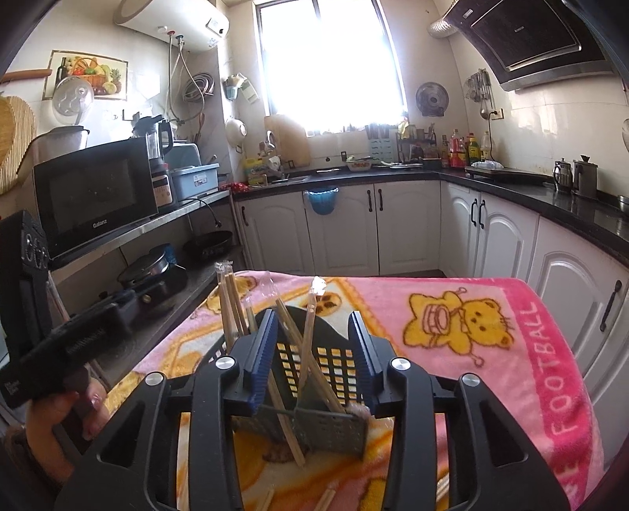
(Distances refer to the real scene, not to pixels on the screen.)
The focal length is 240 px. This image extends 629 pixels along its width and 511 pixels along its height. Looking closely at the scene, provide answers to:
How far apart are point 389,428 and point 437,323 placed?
8.72 inches

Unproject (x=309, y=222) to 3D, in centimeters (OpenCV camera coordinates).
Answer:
(-1.6, -21.2, 141.5)

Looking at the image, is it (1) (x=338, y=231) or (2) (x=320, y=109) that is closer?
(1) (x=338, y=231)

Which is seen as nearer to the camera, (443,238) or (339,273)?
(443,238)

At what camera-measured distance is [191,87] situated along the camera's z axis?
121.4 centimetres

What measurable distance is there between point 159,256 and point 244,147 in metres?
1.320

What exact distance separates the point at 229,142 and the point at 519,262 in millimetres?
1833

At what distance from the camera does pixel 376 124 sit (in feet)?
5.354

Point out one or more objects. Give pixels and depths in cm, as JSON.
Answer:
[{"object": "pink bear blanket", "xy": [472, 315], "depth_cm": 37.2}]

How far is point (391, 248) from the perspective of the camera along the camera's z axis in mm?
1435

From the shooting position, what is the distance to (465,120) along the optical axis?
1436 mm

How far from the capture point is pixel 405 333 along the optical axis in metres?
0.377

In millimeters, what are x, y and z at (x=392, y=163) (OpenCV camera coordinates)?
(595, -702, 1628)

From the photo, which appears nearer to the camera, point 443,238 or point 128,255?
point 128,255

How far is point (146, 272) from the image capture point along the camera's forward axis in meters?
0.713

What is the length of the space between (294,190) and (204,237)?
24.97 inches

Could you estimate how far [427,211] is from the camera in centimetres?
130.7

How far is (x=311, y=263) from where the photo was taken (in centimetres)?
153.1
